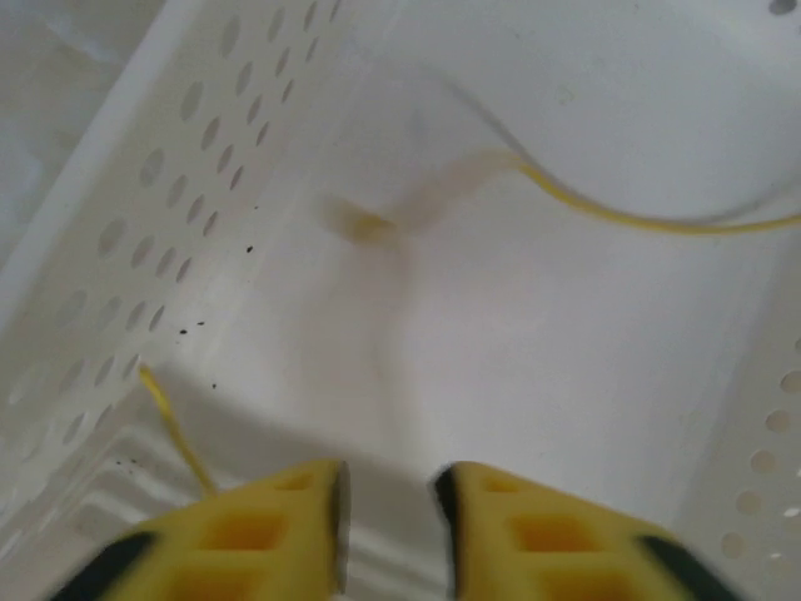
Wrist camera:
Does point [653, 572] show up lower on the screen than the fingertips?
Yes.
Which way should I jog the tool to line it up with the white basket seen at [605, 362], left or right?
I'd say right.
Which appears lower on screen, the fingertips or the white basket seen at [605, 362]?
The fingertips are lower in the image.
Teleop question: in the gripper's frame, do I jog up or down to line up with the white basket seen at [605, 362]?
For pointing at the white basket seen at [605, 362], the required vertical shift in the end effector's frame is down.
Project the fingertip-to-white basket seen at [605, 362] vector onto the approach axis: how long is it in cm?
The white basket seen at [605, 362] is 8.2 cm ahead.
